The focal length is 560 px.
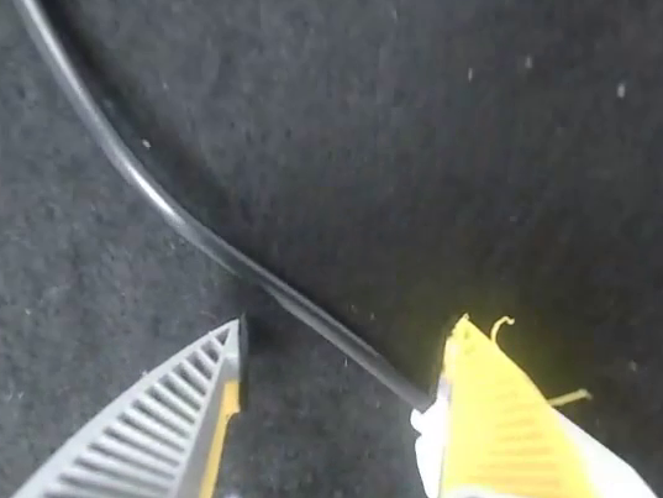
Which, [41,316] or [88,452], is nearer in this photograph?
[88,452]

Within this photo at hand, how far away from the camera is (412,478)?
137 millimetres

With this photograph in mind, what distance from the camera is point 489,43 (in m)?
0.108

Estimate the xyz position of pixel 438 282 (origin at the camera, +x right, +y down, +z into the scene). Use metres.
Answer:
(0.023, 0.007, 0.122)

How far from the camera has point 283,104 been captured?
109 millimetres

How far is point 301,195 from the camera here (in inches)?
4.51

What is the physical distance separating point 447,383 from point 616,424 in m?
0.055

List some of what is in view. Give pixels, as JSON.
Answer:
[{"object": "black cable", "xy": [133, 173]}]

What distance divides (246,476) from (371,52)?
0.100 metres

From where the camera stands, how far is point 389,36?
0.107 meters

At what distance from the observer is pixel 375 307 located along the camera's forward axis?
4.83 inches

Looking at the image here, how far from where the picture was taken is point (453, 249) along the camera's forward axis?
0.120 m

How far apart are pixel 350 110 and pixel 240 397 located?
60 millimetres

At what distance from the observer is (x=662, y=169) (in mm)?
117

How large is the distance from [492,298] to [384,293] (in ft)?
0.077

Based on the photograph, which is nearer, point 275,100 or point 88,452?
point 88,452

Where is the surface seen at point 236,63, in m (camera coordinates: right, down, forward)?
(-0.018, -0.035, 0.106)
